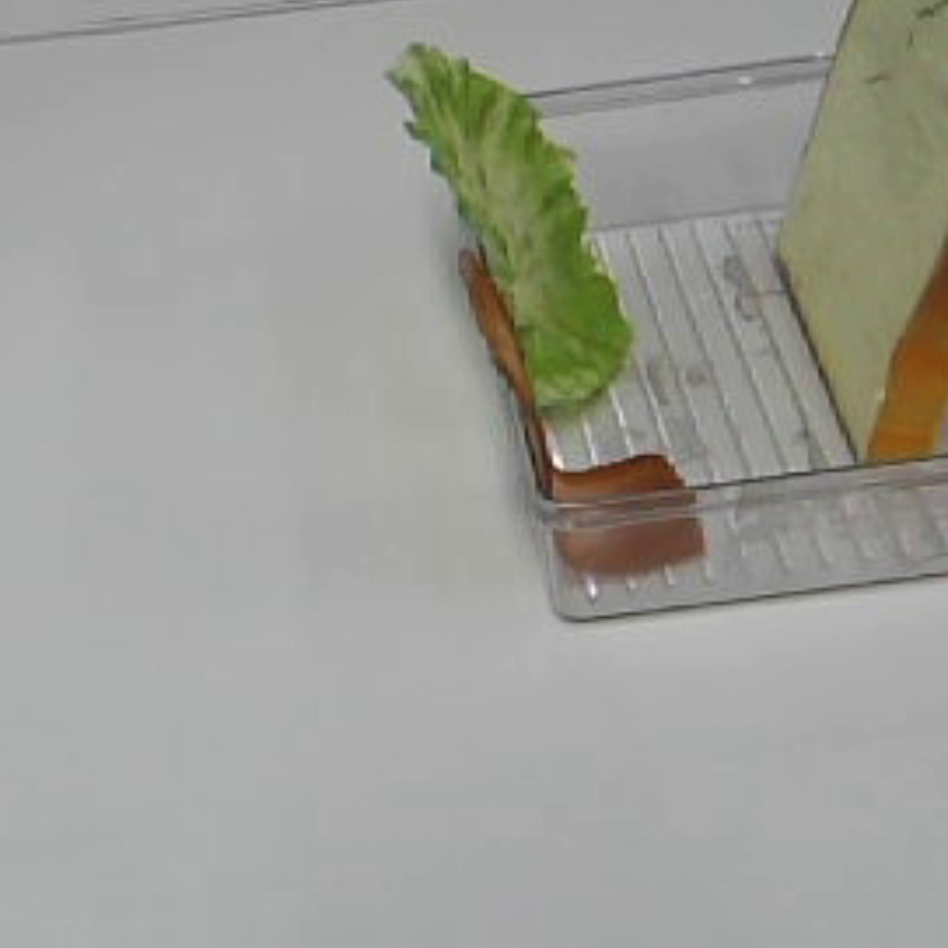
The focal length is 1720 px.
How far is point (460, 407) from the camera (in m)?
0.534
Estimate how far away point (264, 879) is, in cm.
42.6
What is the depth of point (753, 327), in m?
0.549
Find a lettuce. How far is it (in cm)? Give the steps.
Pixel: (508, 180)
Endpoints: (447, 56), (606, 383)
Apparent size = sqrt((606 - 447)^2 + (383 - 56)^2) = 364 px
Physical size ≈ 10.7 cm
Distance = focal length * physical size / apparent size = 1720 * 10.7 / 364 = 50.6 cm
